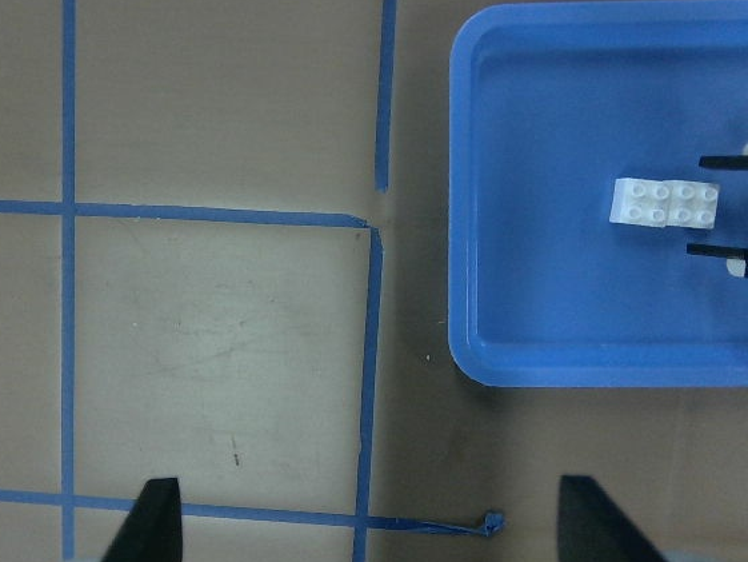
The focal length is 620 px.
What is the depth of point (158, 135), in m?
0.474
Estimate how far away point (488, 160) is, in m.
0.459
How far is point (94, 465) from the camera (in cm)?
50.6
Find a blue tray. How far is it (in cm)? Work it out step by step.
Location: (578, 98)
Opposite edges: (598, 3), (598, 386)
Span in the image = 386 - 3 = 383 px
Actual span: about 26.4 cm
Distance = focal length * actual span / span in the image = 620 * 26.4 / 383 = 42.7 cm
